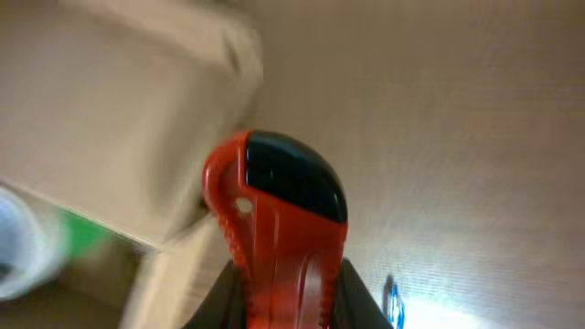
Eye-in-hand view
The container seen at (x=109, y=137) vs the knife seen at (x=278, y=232): is the first one nearer the camera?
(a) No
(b) Yes
Answer:
a
Find the depth of pixel (x=514, y=127).
(a) 0.241 metres
(b) 0.480 metres
Answer:
a
Pixel (x=62, y=38) is how far from the camera?
(a) 0.320 metres
(b) 0.207 metres
(c) 0.495 metres
Answer:
b
Could you estimate how far pixel (x=460, y=282) is from the camera?
(a) 0.163 metres
(b) 0.254 metres
Answer:
b
how far is it pixel (x=281, y=37) to the container seen at (x=109, y=137)
(a) 0.084 metres
(b) 0.156 metres
Answer:
b
